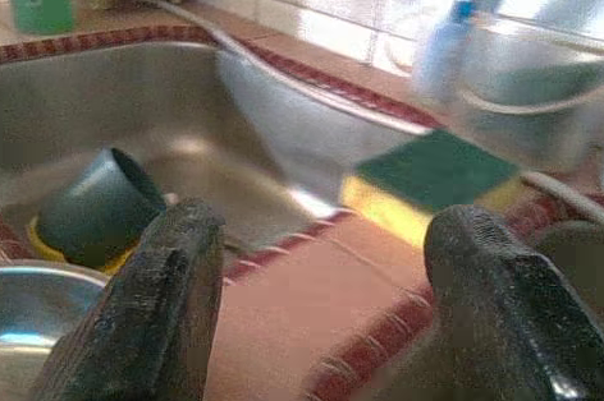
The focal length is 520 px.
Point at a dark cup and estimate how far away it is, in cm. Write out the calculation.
Position in the image: (94, 220)
Edge pixels: (62, 252), (143, 171)
Size in the image = √((143 − 62)² + (252 − 171)²) = 115 px
Physical size ≈ 9.4 cm
Distance = focal length × physical size ÷ size in the image = 520 × 9.4 ÷ 115 = 42.5 cm
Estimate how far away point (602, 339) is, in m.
0.06
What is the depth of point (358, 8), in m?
0.55
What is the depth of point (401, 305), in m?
0.24
